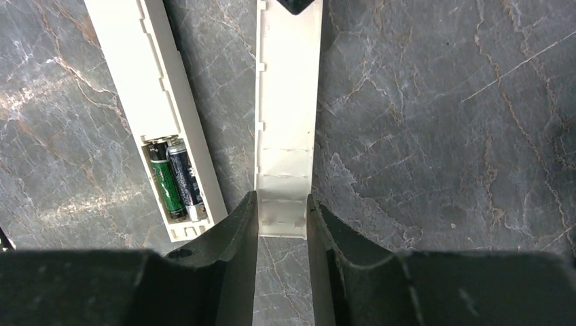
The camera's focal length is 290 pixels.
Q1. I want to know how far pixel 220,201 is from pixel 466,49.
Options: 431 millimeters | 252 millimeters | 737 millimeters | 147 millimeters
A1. 147 millimeters

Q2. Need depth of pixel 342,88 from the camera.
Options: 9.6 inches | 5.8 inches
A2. 5.8 inches

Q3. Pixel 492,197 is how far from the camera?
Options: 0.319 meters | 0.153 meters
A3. 0.153 meters

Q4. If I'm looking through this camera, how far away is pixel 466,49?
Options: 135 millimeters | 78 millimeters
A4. 135 millimeters

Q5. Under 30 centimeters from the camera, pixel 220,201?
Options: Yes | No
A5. Yes

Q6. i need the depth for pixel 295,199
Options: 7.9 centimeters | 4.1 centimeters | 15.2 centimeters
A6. 15.2 centimeters

